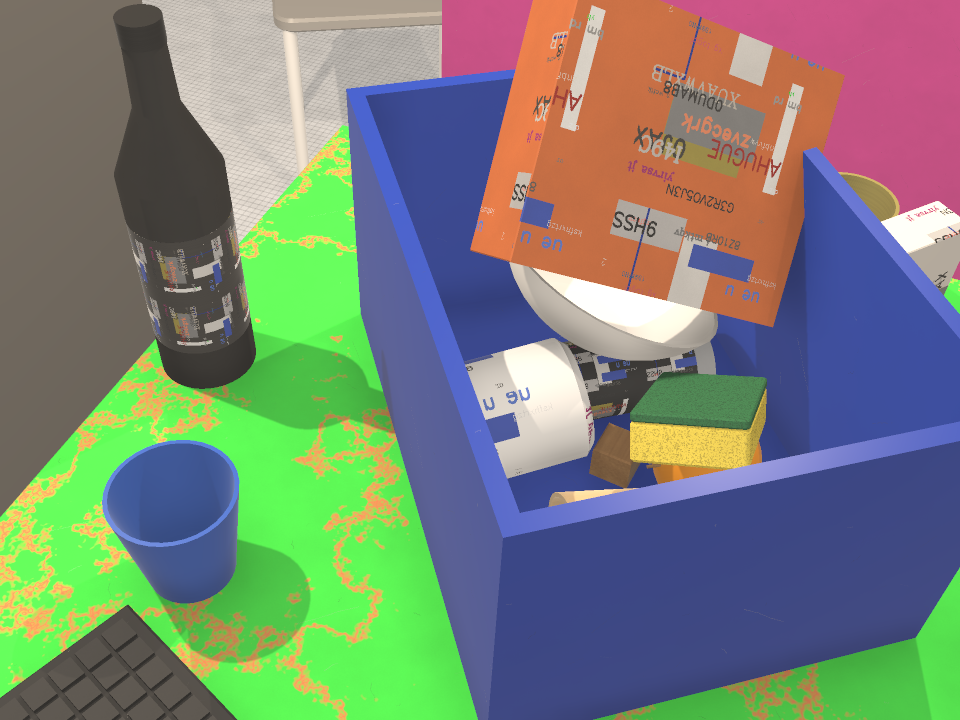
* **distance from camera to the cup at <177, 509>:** 73.6 centimeters.
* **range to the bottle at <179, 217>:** 73.2 centimeters.
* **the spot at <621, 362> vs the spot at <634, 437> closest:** The spot at <634, 437>.
